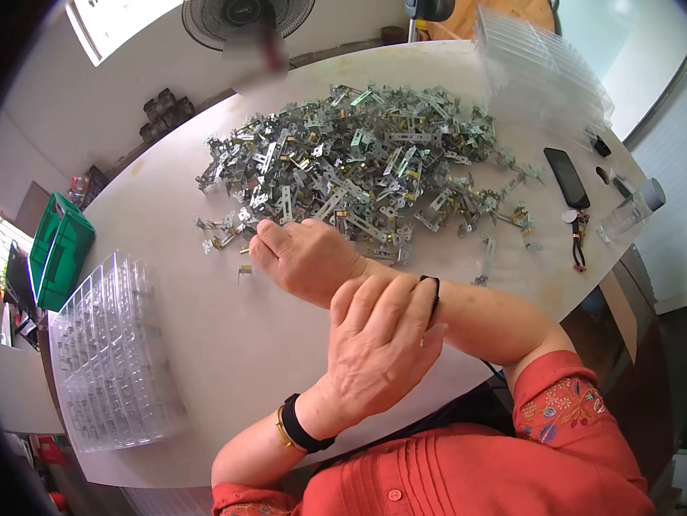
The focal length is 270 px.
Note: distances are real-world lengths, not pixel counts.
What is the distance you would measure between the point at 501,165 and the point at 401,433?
53.1 cm

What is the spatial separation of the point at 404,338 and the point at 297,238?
0.144 meters

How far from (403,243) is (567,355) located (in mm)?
270

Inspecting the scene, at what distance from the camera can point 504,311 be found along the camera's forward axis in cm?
23.7

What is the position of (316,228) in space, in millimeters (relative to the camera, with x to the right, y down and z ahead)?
(-28, -30, 274)

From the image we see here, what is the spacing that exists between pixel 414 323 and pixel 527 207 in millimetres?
405

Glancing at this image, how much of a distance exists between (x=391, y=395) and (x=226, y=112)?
76.8cm

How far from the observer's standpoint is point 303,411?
235mm

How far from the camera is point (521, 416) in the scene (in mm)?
186

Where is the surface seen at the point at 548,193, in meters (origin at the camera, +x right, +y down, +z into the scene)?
(0.428, -0.145, 0.426)

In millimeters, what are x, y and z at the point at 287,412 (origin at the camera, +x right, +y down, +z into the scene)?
(-64, 164, 246)

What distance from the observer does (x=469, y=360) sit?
13.17 inches

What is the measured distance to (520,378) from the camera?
21.4cm

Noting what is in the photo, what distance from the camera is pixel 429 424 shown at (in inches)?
12.27

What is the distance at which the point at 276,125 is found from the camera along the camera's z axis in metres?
0.495

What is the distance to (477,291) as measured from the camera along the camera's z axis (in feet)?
0.837

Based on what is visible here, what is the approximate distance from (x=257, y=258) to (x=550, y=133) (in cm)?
70.8

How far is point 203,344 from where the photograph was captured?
1.273 feet
